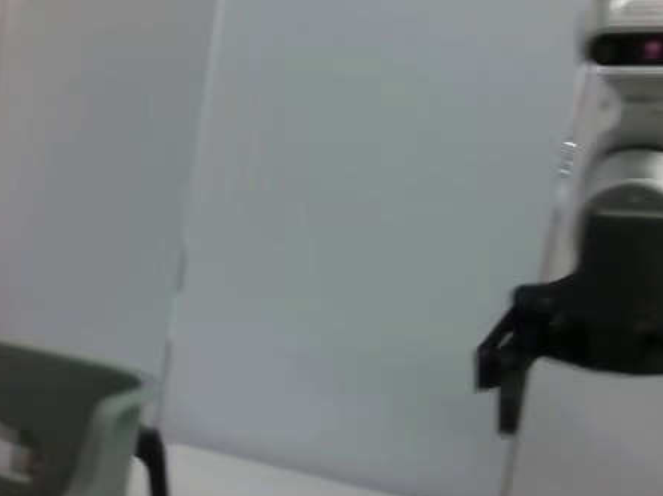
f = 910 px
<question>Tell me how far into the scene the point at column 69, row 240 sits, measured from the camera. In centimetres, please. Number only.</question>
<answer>77.3</answer>
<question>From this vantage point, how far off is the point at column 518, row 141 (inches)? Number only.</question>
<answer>37.0</answer>
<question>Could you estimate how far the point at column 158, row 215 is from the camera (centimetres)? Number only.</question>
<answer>93.4</answer>
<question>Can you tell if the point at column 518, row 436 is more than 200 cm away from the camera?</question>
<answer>no</answer>
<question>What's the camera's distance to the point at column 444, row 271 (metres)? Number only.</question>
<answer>0.955</answer>
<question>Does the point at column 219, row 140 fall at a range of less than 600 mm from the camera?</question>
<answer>no</answer>
